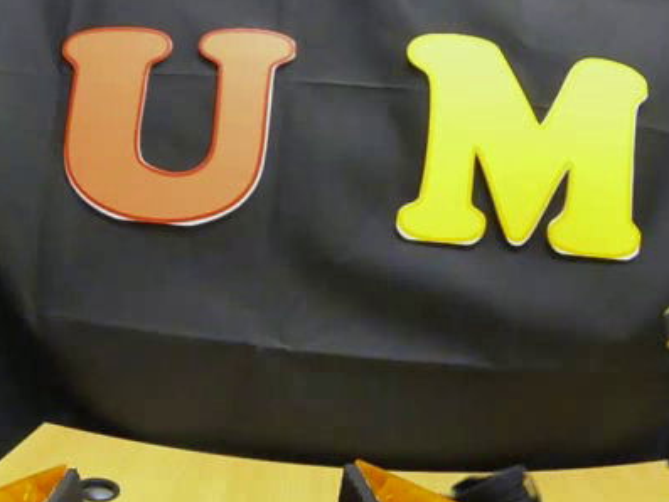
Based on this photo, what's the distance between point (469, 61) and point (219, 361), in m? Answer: About 0.512 metres.
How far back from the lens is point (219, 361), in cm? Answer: About 62.4 centimetres.
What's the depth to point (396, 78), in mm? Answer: About 611 millimetres.
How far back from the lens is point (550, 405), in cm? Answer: About 65.1 centimetres.
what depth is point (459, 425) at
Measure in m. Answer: About 0.646 metres.
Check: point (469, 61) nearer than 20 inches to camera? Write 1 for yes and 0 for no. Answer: 0
